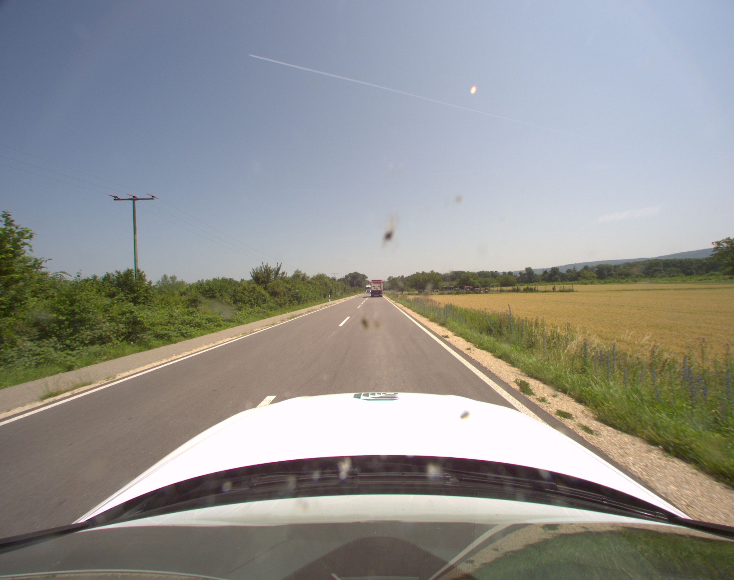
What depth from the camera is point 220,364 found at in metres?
6.13

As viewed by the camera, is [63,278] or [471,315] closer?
[63,278]

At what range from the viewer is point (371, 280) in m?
65.2

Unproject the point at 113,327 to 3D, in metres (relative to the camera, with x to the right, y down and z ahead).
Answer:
(-8.92, 1.34, 9.48)

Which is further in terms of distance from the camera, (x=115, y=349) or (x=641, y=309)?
(x=641, y=309)

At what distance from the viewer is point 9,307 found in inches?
266

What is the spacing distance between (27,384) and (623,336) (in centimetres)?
1724

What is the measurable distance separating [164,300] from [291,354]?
26.5 metres

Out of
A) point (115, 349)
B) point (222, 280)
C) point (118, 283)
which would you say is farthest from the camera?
point (222, 280)

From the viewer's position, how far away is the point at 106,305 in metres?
10.6

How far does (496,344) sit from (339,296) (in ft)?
210

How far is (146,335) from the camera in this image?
34.3 ft

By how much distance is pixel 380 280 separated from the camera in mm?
65323

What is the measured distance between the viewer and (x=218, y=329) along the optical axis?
14.8 meters

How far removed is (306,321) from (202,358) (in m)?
7.75

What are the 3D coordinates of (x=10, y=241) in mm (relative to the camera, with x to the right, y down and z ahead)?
(-9273, -1176, 7036)

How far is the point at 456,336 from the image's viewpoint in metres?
9.31

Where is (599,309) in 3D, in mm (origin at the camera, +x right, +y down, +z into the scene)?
(16476, 1500, 19945)

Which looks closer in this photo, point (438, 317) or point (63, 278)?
point (63, 278)

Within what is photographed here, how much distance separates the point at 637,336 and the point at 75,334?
19.3 metres

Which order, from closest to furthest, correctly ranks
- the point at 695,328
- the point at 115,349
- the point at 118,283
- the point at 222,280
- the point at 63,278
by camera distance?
1. the point at 63,278
2. the point at 115,349
3. the point at 695,328
4. the point at 118,283
5. the point at 222,280

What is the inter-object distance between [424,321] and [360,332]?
4.83m

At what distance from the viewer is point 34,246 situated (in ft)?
24.0
